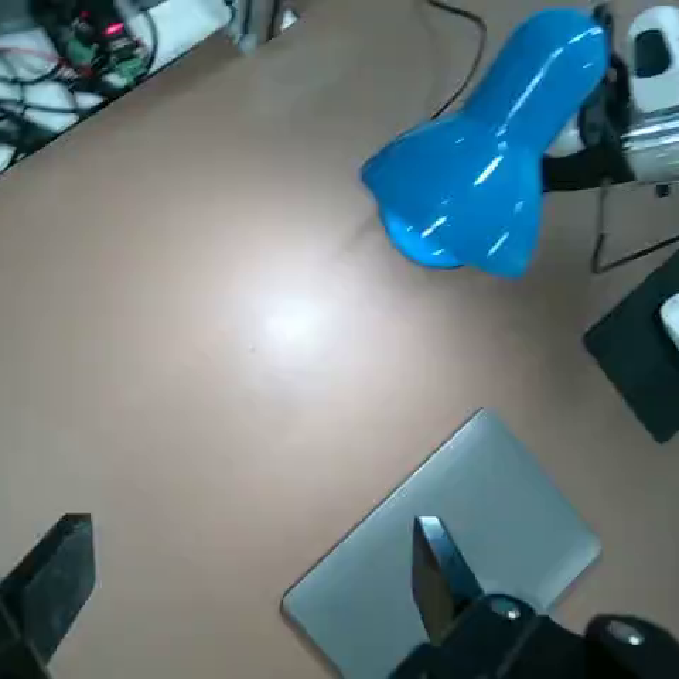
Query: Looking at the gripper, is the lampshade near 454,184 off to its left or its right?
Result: Relative to the end effector, the lampshade near 454,184 falls on the right.
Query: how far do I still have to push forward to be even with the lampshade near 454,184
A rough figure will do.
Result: The forward offset of the lampshade near 454,184 from the gripper's fingertips along the approach axis is 13 centimetres.
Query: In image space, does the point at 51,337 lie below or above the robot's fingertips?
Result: The point at 51,337 appears above the robot's fingertips in the picture.
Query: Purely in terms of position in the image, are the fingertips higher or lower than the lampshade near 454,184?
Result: The fingertips are lower in the image.
